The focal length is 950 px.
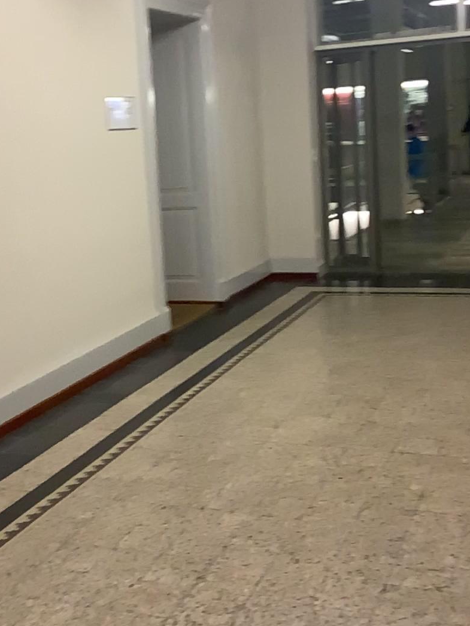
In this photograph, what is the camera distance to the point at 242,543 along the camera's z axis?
11.6 feet

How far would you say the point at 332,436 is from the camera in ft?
15.1

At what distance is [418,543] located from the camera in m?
3.47

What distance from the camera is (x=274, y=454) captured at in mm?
4398

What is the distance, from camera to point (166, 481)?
4.14 metres

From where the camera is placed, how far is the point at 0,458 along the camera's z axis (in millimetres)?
4507

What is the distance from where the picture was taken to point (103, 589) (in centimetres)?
324
